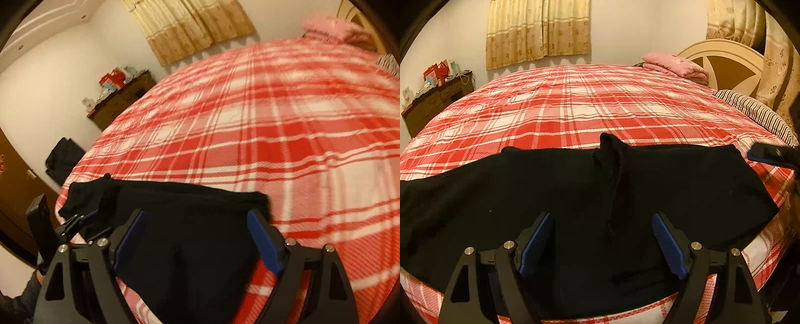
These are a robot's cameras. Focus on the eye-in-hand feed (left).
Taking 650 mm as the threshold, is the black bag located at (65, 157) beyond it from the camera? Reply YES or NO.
YES
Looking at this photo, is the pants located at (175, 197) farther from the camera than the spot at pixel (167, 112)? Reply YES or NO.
NO
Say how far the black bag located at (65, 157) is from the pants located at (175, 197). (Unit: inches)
approximately 88 in
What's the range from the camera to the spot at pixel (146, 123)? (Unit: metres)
approximately 0.46 m
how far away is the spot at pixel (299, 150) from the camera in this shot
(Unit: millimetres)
approximately 143 mm
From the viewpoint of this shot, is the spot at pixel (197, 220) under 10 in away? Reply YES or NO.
YES
